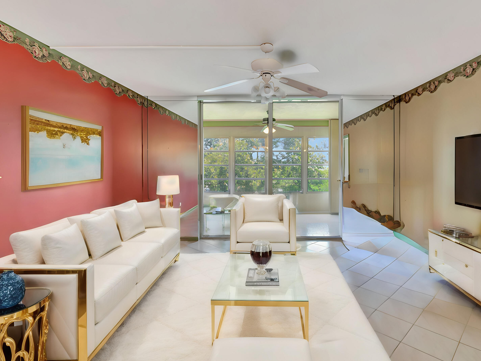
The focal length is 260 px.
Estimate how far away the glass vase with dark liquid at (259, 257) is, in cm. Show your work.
Edge pixels: (260, 239), (260, 274)
Physical size ≈ 28.0 cm
Apparent size = 274 − 239 = 35 px
Distance = focal length × physical size / apparent size = 260 × 28.0 / 35 = 208.0 cm
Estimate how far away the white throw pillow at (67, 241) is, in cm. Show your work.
Edge pixels: (40, 247), (86, 247)
Physical size ≈ 33.1 cm
Apparent size = 86 − 40 = 46 px
Distance = focal length × physical size / apparent size = 260 × 33.1 / 46 = 187.1 cm
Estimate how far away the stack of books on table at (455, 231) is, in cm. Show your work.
Edge pixels: (443, 228), (473, 237)
Physical size ≈ 34.0 cm
Apparent size = √((473 − 443)² + (237 − 228)²) = 31 px
Distance = focal length × physical size / apparent size = 260 × 34.0 / 31 = 285.2 cm
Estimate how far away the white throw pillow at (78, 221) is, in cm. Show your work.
Edge pixels: (86, 213), (86, 246)
Physical size ≈ 29.3 cm
Apparent size = 246 − 213 = 33 px
Distance = focal length × physical size / apparent size = 260 × 29.3 / 33 = 230.8 cm
